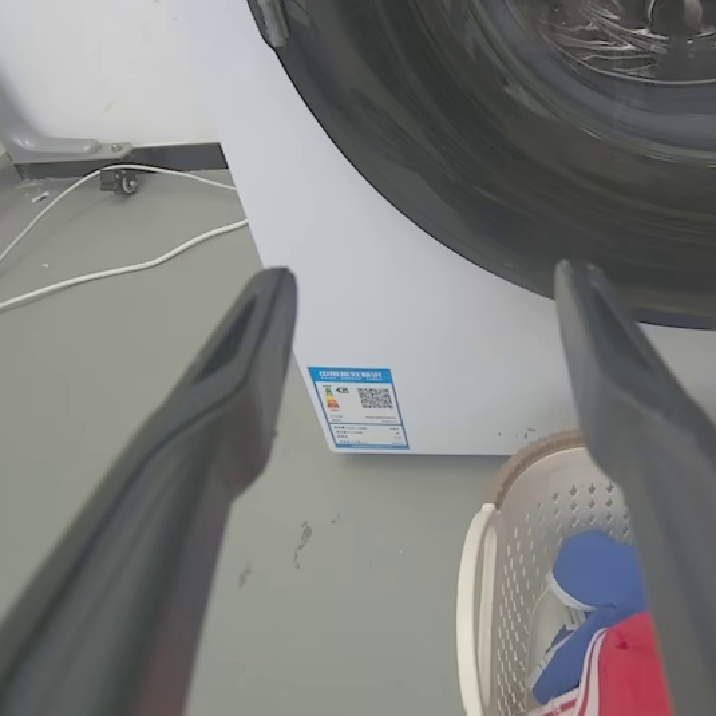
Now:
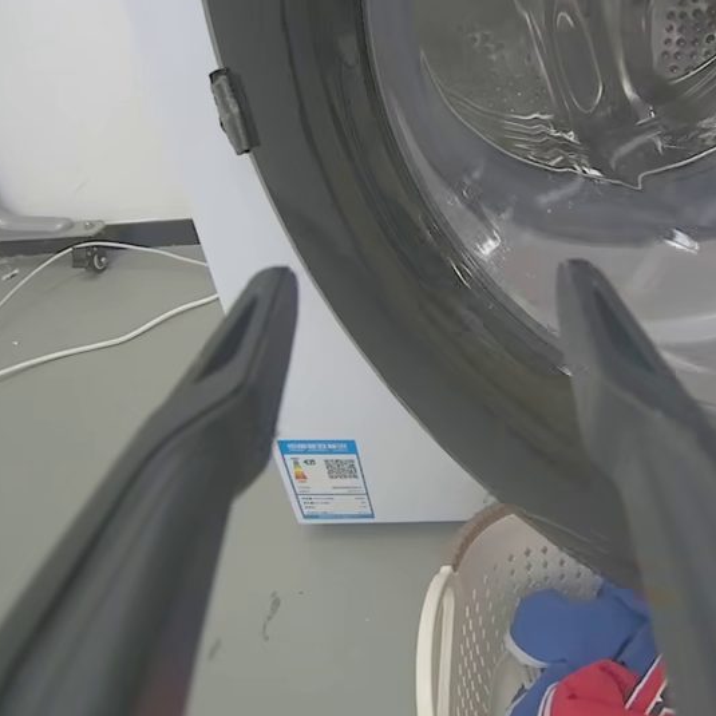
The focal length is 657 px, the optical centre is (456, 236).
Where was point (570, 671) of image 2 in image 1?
[620, 618]
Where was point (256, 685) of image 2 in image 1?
[287, 613]
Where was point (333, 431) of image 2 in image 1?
[368, 358]
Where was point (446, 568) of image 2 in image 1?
[488, 505]
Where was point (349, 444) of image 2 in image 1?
[385, 373]
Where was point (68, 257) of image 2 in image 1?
[97, 180]
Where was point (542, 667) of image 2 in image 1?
[587, 610]
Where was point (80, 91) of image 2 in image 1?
[103, 5]
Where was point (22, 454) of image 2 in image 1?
[52, 375]
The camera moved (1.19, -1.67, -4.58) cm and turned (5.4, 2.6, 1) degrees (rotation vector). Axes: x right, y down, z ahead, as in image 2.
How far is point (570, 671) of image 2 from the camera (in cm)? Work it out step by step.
In image 1: (620, 618)
Lens distortion: too large to triangulate
Estimated depth ≈ 42.2 cm
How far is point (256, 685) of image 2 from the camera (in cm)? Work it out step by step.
In image 1: (287, 613)
Lens distortion: too large to triangulate
Estimated depth ≈ 52.6 cm
